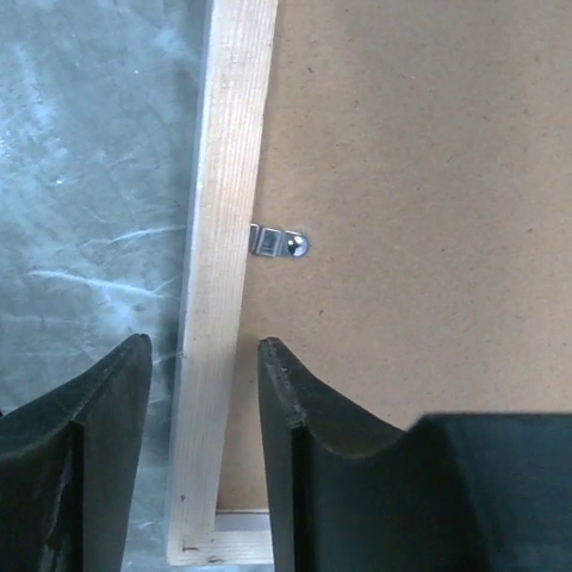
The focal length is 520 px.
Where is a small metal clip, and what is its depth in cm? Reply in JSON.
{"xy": [273, 243], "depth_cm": 14.6}
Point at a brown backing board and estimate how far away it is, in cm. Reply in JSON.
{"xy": [491, 151], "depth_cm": 14.5}
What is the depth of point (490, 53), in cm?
13.6
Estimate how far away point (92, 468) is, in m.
0.09
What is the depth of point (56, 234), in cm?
15.1
